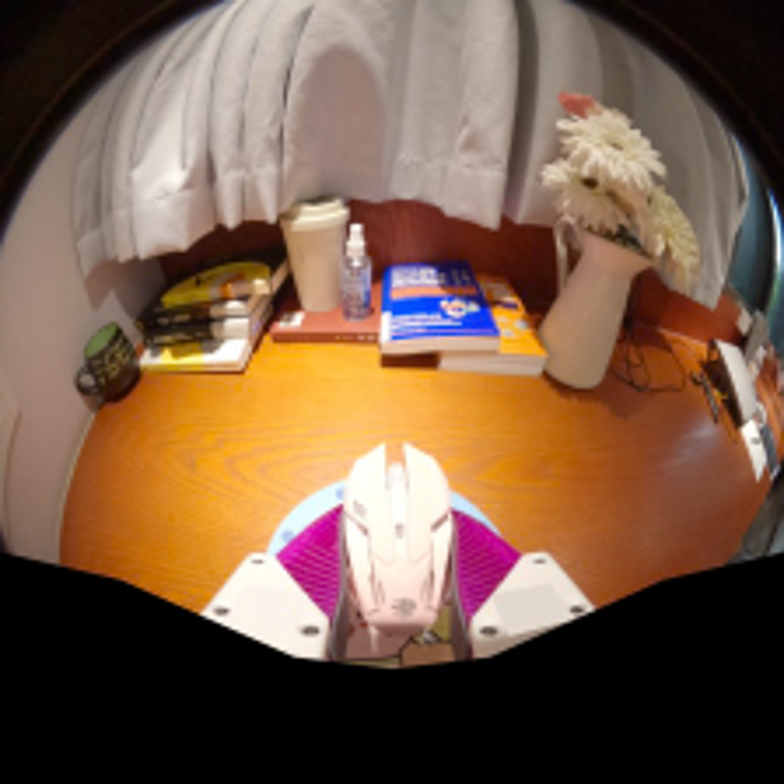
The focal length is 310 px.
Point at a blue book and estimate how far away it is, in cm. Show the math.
Pixel: (435, 306)
Endpoints: (383, 306), (488, 306)
Apparent span = 488 - 383 = 105 px
Actual span ≈ 14.3 cm
Distance from the camera = focal length × actual span / apparent span = 310 × 14.3 / 105 = 42.2 cm
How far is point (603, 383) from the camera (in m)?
0.39
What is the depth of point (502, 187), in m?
0.25
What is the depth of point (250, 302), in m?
0.37
